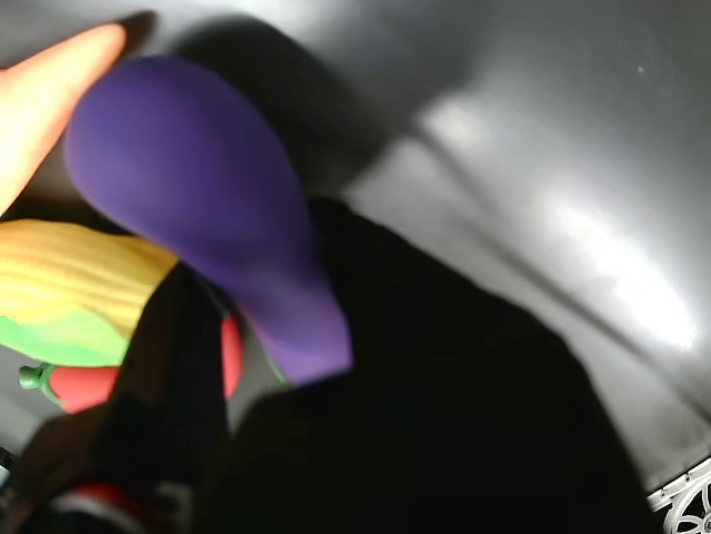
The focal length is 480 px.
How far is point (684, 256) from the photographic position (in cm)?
13.2

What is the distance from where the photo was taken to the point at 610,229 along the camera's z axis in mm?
128

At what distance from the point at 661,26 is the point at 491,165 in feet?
0.216

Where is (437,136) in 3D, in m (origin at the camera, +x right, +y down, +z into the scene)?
(0.023, -0.033, 0.114)

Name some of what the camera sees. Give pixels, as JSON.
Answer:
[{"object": "brinjal", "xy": [212, 189]}]

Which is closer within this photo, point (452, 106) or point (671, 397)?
point (452, 106)

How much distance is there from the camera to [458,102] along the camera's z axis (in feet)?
0.355

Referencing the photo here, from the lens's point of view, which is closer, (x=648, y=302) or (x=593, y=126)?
(x=593, y=126)

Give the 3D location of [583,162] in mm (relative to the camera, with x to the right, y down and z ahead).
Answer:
(65, -29, 115)

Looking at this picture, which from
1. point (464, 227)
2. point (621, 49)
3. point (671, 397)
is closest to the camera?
point (621, 49)

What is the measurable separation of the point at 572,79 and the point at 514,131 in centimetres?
2.2

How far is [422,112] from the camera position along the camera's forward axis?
0.111 metres

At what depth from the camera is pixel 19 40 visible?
0.315ft

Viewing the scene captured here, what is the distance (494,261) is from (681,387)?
5.88 inches

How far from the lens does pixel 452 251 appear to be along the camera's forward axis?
13.8 cm

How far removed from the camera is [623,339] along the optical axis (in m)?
0.161

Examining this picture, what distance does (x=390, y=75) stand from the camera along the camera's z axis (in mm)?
105

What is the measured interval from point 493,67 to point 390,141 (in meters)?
0.033
